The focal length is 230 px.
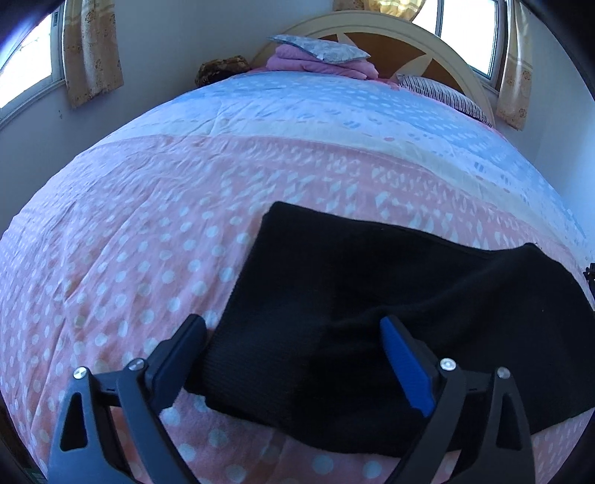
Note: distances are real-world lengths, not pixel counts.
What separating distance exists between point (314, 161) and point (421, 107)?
2.270ft

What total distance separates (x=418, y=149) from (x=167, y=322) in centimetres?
35.9

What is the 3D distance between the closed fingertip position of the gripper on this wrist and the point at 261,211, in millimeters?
80

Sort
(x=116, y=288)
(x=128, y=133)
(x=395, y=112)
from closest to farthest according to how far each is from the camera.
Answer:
(x=116, y=288), (x=128, y=133), (x=395, y=112)

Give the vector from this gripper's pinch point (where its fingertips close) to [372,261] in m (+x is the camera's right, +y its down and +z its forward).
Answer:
(0.050, -0.031, 0.001)

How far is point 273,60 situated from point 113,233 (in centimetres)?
125.1

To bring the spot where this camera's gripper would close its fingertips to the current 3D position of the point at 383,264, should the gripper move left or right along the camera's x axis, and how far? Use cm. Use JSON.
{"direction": "right", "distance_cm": 5.7}

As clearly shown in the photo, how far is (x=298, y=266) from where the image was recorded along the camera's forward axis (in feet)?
0.412

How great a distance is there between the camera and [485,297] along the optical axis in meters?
0.107

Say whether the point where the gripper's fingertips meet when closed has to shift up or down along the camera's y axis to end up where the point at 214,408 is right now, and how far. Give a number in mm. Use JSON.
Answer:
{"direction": "down", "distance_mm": 35}

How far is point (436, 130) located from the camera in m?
0.403

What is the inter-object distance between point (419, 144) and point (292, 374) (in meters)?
0.367

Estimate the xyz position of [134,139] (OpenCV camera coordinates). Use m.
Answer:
(-0.268, -0.197, 0.289)

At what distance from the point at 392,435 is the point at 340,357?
4.7cm

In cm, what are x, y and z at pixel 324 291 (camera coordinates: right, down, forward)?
(1.8, 1.9, 11.9)

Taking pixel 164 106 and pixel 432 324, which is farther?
pixel 164 106

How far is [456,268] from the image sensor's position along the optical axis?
0.130 meters

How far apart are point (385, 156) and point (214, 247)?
0.225 m

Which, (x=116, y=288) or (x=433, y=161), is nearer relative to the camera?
(x=116, y=288)

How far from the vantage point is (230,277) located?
13.1cm

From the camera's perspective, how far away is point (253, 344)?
0.094 metres

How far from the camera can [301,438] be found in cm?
7.4

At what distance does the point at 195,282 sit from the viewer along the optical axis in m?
0.126

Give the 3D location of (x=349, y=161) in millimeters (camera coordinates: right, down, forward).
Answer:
(64, -103, 231)

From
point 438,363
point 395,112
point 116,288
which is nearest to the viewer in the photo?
point 438,363

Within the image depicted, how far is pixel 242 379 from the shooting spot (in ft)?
0.269

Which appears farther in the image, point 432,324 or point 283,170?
point 283,170
